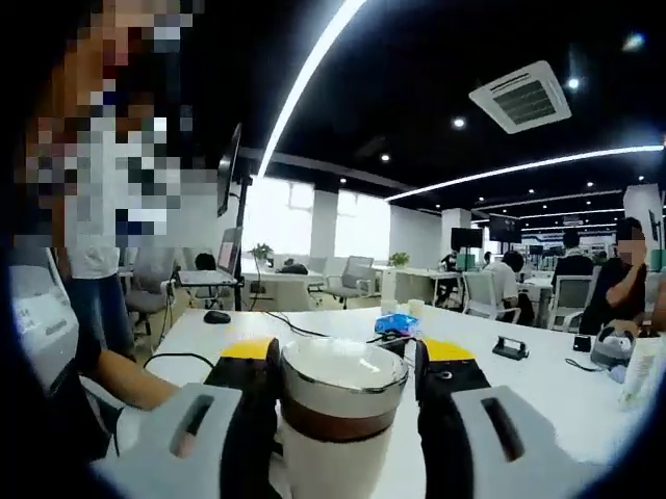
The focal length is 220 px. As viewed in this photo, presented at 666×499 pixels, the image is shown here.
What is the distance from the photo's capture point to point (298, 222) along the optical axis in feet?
15.607

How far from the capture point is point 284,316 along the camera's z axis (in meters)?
0.825

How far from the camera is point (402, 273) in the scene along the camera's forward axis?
3851 mm

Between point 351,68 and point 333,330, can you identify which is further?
point 351,68

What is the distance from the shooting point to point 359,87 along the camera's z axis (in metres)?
2.140

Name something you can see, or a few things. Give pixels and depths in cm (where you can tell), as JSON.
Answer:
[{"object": "black mouse", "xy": [216, 317], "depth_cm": 61.8}, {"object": "cup lid", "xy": [343, 366]}]

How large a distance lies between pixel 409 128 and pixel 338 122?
3.481 feet

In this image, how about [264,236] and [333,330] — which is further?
[264,236]

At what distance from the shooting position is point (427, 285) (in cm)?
382.6

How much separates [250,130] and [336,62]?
6.181 feet

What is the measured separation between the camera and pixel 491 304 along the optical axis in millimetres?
1623

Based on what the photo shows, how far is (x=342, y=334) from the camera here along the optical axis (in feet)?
2.265

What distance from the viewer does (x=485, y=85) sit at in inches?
54.45

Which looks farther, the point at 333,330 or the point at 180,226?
the point at 180,226

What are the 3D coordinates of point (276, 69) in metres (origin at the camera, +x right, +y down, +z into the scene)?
(-0.747, -1.975, 1.788)

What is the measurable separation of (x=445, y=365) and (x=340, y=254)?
503.7 centimetres

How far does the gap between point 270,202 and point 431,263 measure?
454.1 cm

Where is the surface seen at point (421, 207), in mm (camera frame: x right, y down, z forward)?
(2217, -1060, 5839)
